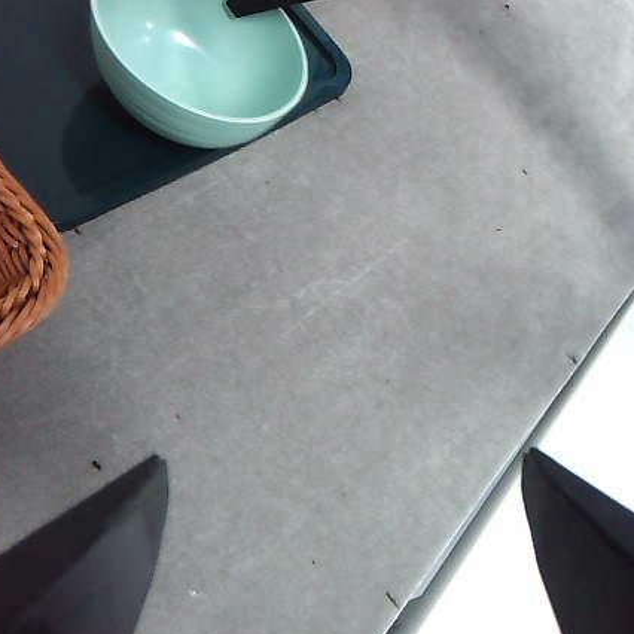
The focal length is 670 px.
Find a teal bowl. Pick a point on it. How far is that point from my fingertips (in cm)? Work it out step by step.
Where the fingertips would meet: at (353, 471), depth ≈ 12.3 cm
Teal bowl: at (209, 78), depth ≈ 42.3 cm
Ahead = object depth - fingertip depth = 42.3 - 12.3 = 30.0 cm
Right of the fingertips ≈ -8.7 cm
Down from the fingertips ≈ -17.4 cm
Distance = √(ahead² + right² + down²) = √(30.0² + (-8.7)² + (-17.4)²) = 35.8 cm
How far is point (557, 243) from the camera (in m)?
0.52
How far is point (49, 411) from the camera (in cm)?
30.9
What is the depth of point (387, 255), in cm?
44.1
